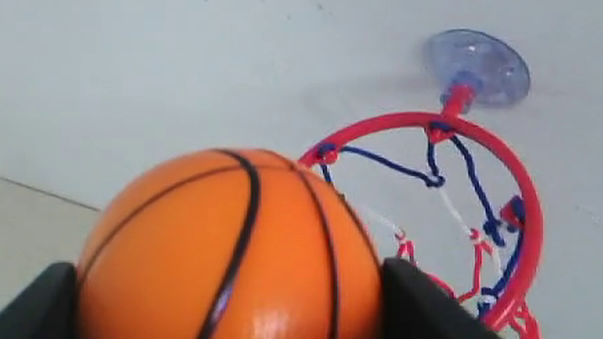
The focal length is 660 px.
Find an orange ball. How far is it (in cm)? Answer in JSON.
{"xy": [227, 326], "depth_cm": 9.0}
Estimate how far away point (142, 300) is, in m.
0.093
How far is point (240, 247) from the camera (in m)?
0.094
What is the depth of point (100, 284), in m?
0.099
